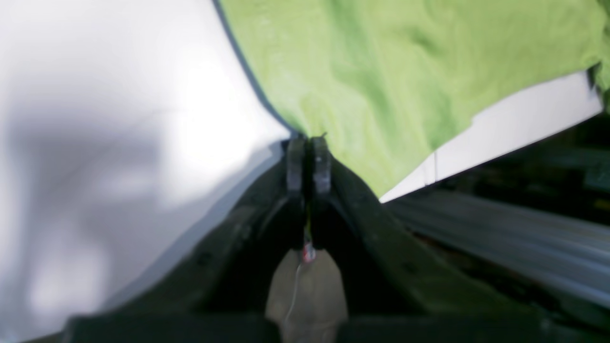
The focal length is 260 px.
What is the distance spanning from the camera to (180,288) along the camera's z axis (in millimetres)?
54

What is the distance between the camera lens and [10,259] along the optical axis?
91mm

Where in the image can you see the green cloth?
(381, 71)
